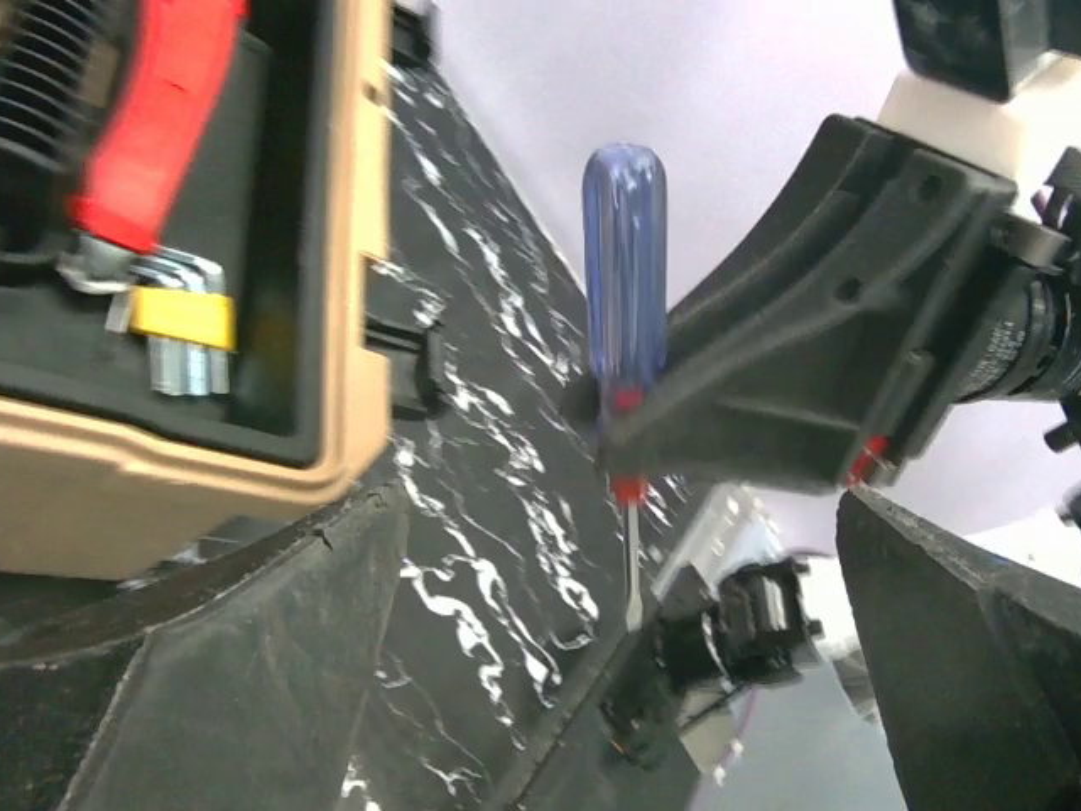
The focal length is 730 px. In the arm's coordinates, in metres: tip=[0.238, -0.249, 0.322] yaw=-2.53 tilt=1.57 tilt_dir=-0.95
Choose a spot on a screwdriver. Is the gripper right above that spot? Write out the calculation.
Screwdriver: at (625, 186)
Where the gripper would land: (84, 762)
Error right in the image ≈ -0.024 m (measured in the arm's xy plane; from this camera angle, the point appears right of the landing spot)
Error up in the image ≈ 0.062 m
Image right, in the arm's axes = (cos(yaw), sin(yaw)) = (cos(-2.53), sin(-2.53)) = (-0.819, -0.574)
Image up, in the arm's axes = (-sin(yaw), cos(yaw)) = (0.574, -0.819)
Move = error right · image right + error up · image up = -0.024 · (-0.819, -0.574) + 0.062 · (0.574, -0.819) = (0.055, -0.037) m
Target = tip + move = (0.238, -0.249) + (0.055, -0.037) = (0.293, -0.286) m
Distance to move = √(0.055² + (-0.037)²) = 0.066 m
Lined up (within 0.02 m)? 0.066 ≥ 0.02, so no
